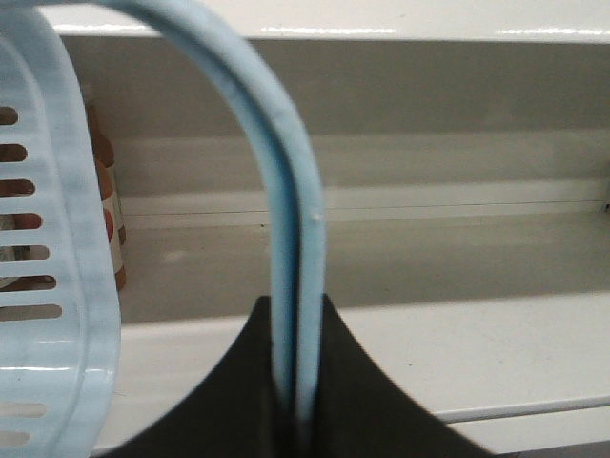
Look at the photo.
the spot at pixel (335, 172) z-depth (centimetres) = 60.7
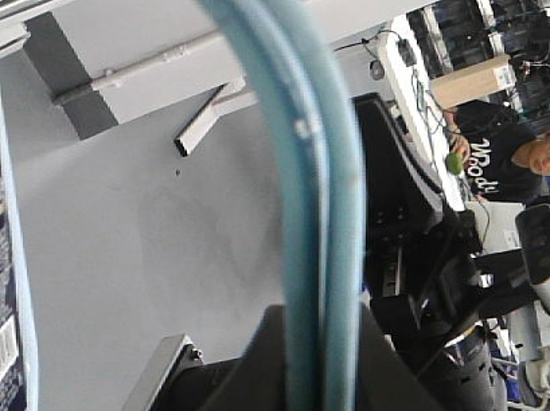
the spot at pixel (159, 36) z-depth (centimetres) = 146.1
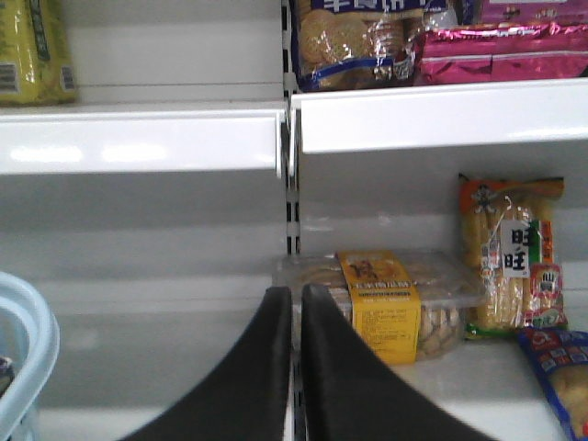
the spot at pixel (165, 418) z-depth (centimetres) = 6.2
